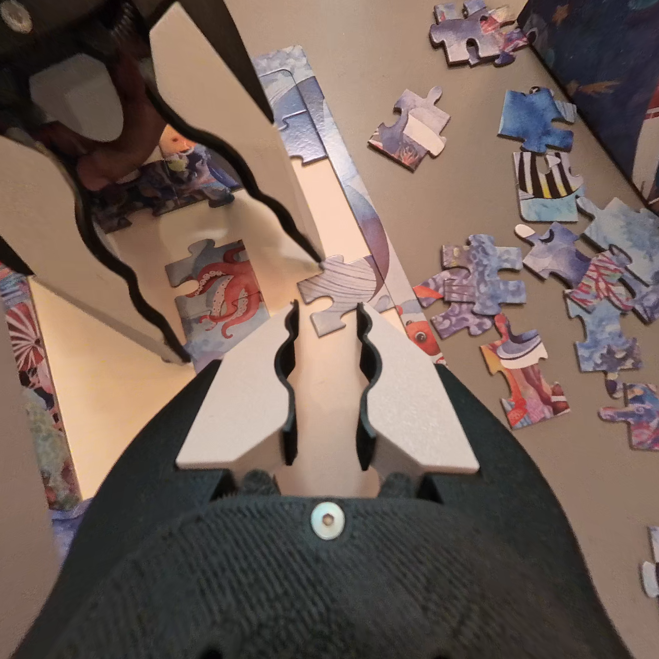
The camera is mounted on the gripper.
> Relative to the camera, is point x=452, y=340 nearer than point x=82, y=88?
no
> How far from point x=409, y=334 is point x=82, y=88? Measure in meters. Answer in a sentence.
The vector from point x=82, y=88 to point x=409, y=334 has a length of 0.168 m.
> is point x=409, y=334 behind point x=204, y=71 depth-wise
yes
